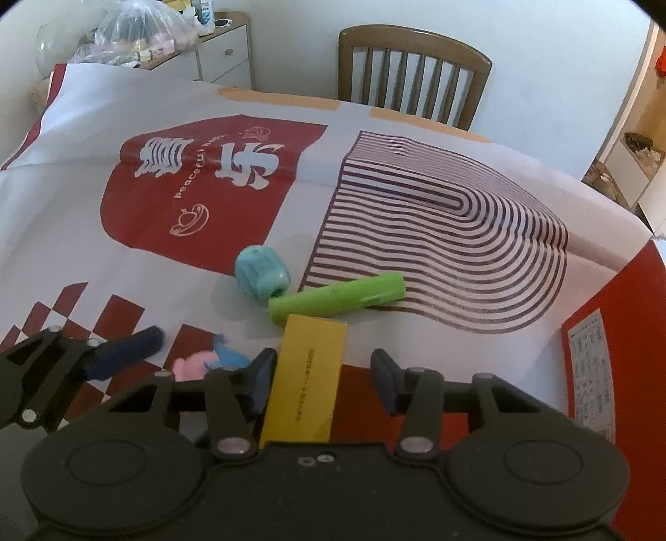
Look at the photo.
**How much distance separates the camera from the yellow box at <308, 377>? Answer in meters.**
Roughly 0.141 meters.

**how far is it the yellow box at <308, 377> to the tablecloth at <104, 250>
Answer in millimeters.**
Roughly 209 millimeters.

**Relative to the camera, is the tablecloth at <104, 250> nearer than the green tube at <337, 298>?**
No.

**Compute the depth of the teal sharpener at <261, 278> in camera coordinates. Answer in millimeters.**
Roughly 184 millimeters.

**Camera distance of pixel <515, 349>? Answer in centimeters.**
Roughly 18.1 centimeters.

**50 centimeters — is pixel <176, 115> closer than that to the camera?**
Yes.

